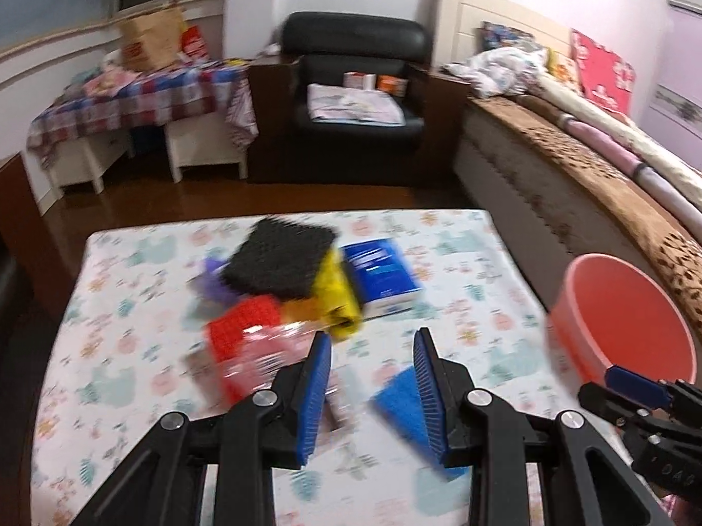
**Question:** Panning which way, left or right, would be sensible if you want the pink bucket @ (x=611, y=317) centred in the shot?
Options: left | right
**Answer:** right

**Question:** If this photo were printed and then turned round through a full circle, which side would the pink bucket @ (x=611, y=317) be on, right or left?
Options: right | left
**Answer:** right

